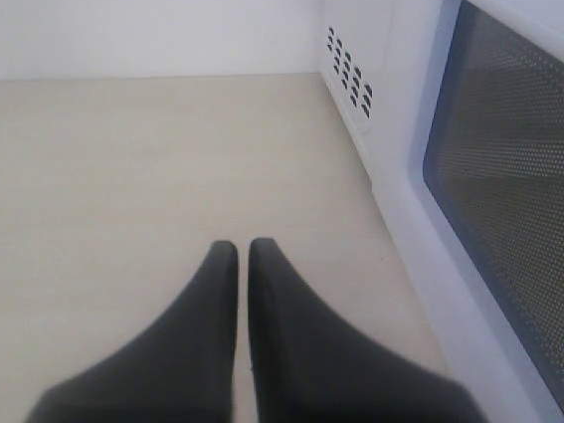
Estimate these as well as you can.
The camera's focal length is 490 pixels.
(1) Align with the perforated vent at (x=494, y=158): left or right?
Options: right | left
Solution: right
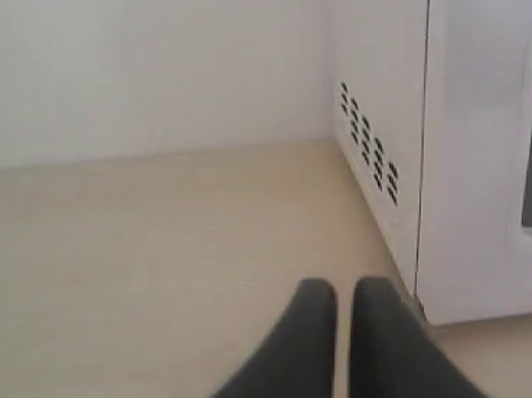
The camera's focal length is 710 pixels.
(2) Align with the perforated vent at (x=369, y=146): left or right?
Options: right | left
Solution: right
